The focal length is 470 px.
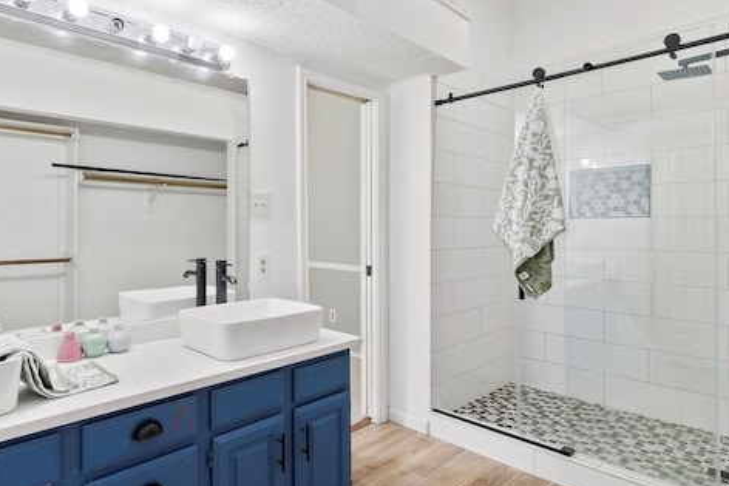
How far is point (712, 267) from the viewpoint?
102 inches

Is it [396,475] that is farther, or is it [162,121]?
[396,475]

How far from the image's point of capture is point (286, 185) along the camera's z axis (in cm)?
252

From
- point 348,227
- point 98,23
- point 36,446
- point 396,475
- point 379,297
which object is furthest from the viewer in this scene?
point 348,227

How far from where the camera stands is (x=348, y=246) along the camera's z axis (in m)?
4.36

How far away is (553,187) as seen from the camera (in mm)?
2452

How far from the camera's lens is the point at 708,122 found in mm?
2503

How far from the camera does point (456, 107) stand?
3.16 meters

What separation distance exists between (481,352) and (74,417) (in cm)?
278

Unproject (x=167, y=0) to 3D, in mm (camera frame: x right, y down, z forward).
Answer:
(-811, -996, 1843)

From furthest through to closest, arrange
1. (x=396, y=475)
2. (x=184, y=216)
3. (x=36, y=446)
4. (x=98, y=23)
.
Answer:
(x=396, y=475), (x=184, y=216), (x=98, y=23), (x=36, y=446)

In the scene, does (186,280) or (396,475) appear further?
(396,475)

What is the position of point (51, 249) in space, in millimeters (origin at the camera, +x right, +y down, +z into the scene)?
(-1162, 23, 1650)

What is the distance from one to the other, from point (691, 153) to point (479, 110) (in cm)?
124

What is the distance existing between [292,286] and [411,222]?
0.92m

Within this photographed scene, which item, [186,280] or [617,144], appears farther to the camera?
[617,144]

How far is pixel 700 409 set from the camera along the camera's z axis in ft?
9.00

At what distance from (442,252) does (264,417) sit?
1.72 m

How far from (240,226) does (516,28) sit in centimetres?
275

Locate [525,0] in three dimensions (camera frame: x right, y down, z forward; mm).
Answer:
(1195, -1827, 3654)

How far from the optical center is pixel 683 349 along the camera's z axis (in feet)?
8.98

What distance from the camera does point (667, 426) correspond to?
111 inches

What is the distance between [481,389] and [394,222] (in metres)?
1.35
